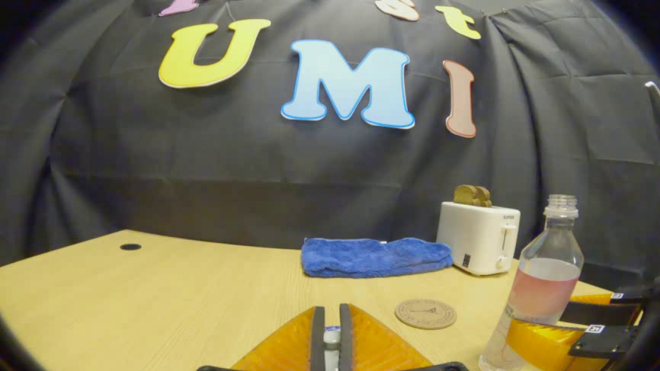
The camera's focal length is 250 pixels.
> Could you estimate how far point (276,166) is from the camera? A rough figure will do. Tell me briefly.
Close to 25 inches.
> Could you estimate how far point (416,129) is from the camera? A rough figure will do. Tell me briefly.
Close to 27 inches.
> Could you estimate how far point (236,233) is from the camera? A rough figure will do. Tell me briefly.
Close to 24 inches.
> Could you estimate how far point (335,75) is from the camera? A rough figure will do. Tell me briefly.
Close to 27 inches.
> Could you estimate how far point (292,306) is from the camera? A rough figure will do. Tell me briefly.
Close to 12 inches.
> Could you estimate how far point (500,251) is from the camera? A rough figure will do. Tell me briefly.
Close to 17 inches.
